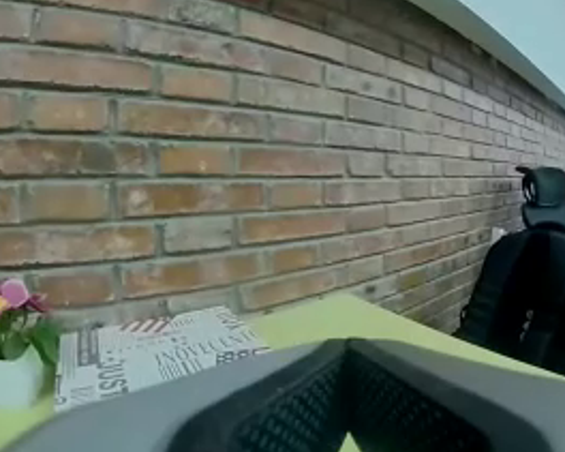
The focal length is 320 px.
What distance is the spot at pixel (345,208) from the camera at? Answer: 65.4cm
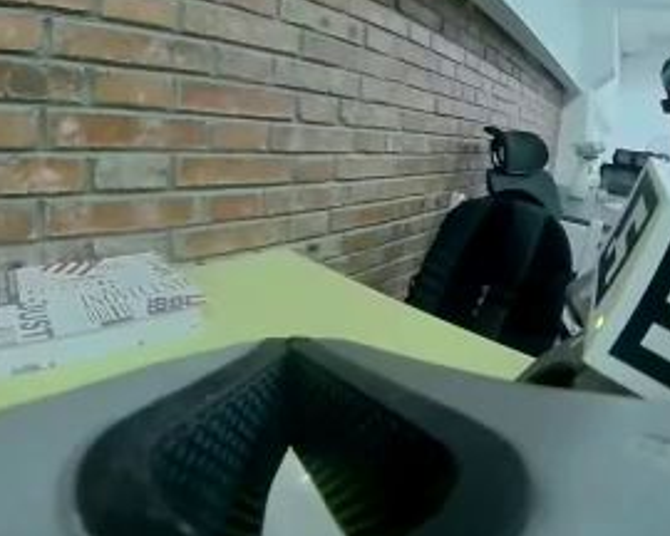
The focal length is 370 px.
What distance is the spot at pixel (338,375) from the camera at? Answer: 9.7cm
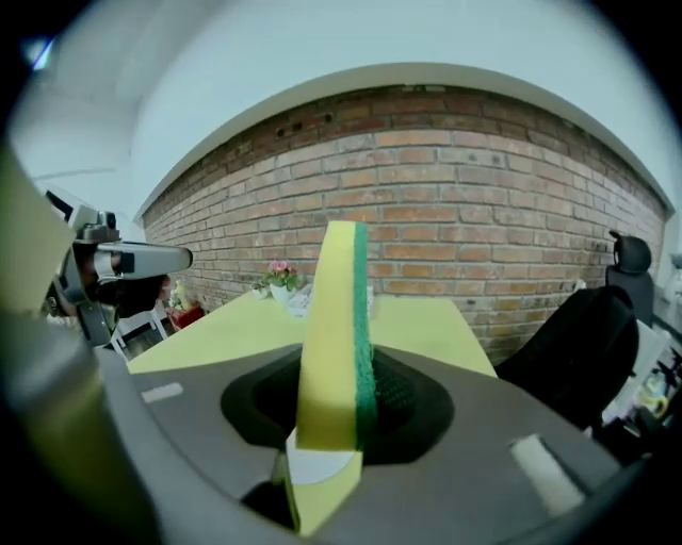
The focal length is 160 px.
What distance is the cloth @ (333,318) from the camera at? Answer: 9.3cm
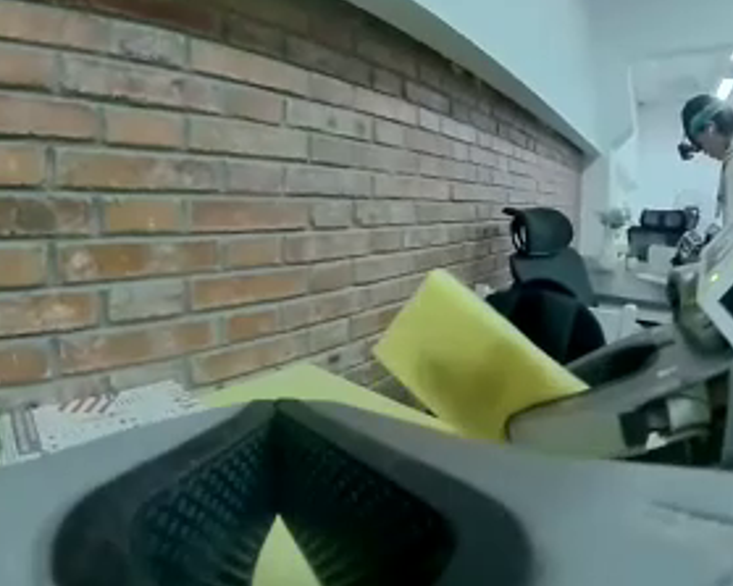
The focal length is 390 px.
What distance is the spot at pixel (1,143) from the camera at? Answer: 29.2cm
